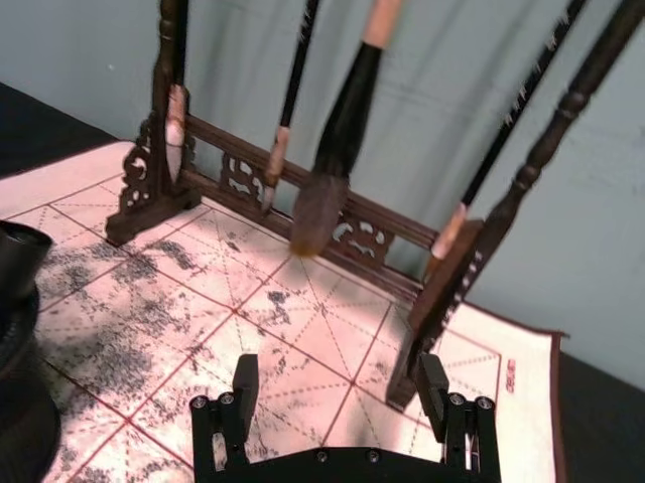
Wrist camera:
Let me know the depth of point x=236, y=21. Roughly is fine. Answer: About 350mm.
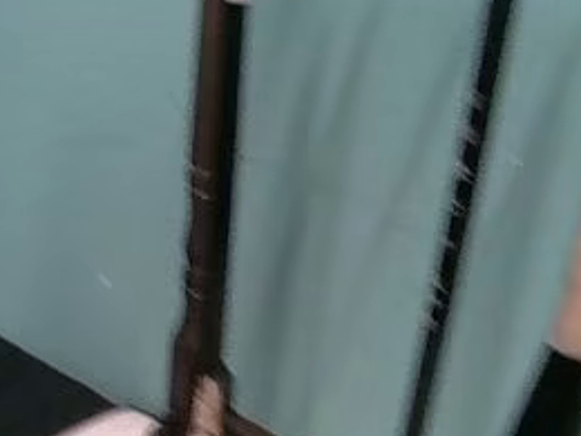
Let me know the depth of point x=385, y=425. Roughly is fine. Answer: About 429mm.
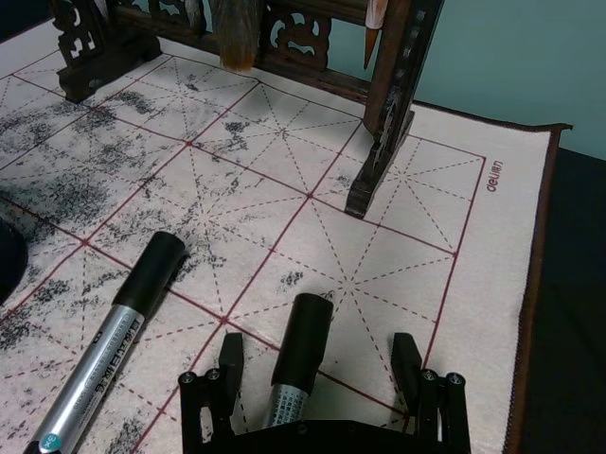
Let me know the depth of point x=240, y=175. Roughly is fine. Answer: About 256mm.
